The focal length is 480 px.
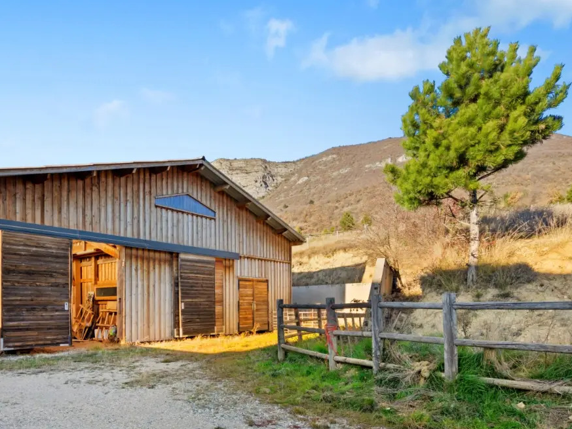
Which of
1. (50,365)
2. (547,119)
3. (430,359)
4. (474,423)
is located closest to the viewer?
(474,423)

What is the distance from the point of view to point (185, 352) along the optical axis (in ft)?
40.6

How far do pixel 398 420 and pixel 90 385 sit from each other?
207 inches

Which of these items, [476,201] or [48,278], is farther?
[476,201]

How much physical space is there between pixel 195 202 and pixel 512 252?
37.5 ft

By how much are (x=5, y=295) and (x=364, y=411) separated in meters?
9.10

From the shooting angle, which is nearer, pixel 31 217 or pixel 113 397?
pixel 113 397

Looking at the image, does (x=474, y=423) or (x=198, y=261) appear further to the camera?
(x=198, y=261)

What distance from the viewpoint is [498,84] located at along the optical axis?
53.2 ft

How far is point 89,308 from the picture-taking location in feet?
58.3

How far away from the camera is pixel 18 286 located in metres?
11.1

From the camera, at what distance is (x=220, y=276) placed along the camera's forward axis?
17.7 m

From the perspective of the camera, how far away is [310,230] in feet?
157

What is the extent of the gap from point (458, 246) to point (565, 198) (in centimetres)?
1382

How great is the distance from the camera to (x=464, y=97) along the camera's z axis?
1727cm

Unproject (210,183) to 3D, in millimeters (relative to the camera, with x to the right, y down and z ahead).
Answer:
(-2839, -1142, 17713)

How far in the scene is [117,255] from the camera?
48.1 feet

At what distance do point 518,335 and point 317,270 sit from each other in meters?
15.6

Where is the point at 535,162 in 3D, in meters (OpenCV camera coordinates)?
(27.72, -5.72, 57.38)

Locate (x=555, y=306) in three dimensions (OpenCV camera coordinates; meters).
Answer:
(2.85, 0.99, 5.43)

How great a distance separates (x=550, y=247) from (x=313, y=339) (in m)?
10.6

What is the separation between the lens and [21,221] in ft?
37.6

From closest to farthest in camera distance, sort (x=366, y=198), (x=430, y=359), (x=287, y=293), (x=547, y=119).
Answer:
(x=430, y=359) → (x=547, y=119) → (x=287, y=293) → (x=366, y=198)
